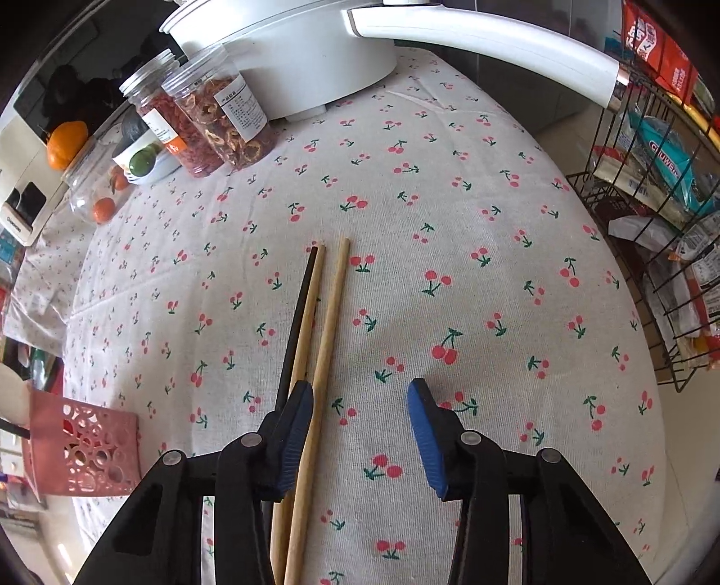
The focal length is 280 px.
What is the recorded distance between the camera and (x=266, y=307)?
0.157 m

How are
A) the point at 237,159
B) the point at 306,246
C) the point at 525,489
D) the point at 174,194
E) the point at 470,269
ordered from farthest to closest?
the point at 174,194
the point at 237,159
the point at 306,246
the point at 470,269
the point at 525,489

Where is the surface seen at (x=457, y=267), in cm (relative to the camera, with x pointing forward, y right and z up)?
(14.0, 5.0, 2.7)

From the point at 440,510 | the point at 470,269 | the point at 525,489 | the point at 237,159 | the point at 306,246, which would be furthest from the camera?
the point at 237,159

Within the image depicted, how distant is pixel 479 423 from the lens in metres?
0.112

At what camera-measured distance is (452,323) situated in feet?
0.429

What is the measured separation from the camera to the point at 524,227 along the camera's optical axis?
0.137 m

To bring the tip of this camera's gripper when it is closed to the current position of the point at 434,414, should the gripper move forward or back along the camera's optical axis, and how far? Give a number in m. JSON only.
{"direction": "back", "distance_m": 0.036}

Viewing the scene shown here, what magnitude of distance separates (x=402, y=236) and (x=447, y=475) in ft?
0.412

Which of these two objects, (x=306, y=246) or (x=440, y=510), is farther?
(x=306, y=246)

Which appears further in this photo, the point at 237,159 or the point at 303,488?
the point at 237,159

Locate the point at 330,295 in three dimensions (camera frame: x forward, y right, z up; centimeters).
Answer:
(14.7, -1.7, 1.1)

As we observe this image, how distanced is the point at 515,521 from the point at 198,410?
0.612 ft

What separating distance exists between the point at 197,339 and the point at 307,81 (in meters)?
0.231

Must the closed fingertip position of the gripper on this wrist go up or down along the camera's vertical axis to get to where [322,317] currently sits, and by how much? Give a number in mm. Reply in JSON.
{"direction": "up", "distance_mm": 36}

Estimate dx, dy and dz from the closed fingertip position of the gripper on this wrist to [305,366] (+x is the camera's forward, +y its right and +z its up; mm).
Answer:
(9, -30, 11)

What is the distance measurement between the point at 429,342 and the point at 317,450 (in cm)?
7.6

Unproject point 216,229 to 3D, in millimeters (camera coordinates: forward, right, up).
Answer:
(190, -116, 70)

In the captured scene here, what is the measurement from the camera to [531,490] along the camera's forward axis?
6.1 cm

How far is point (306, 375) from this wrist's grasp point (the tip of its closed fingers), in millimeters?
32

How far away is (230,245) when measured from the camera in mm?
181

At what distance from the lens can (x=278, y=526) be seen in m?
0.107

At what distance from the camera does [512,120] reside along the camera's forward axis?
6.78 inches

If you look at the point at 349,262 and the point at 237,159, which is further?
the point at 237,159

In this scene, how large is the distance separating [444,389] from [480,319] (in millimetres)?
39

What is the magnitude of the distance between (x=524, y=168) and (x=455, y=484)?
196mm

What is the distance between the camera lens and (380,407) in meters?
0.125
